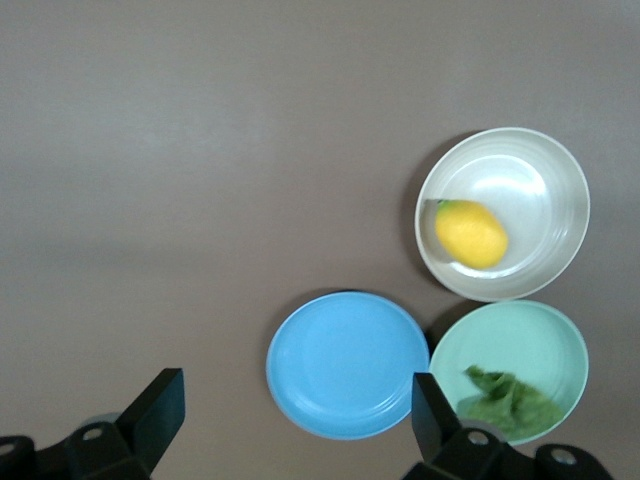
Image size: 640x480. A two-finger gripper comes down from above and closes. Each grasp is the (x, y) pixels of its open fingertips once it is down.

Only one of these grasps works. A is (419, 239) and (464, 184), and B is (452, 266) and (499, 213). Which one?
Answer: B

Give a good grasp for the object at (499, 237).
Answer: [[438, 257], [494, 205]]

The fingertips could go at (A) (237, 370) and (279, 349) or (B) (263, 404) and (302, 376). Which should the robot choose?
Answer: B

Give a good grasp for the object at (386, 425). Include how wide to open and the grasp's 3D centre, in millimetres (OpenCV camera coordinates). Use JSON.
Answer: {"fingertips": [[266, 403], [302, 386]], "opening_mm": 53, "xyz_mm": [-50, 193, 495]}

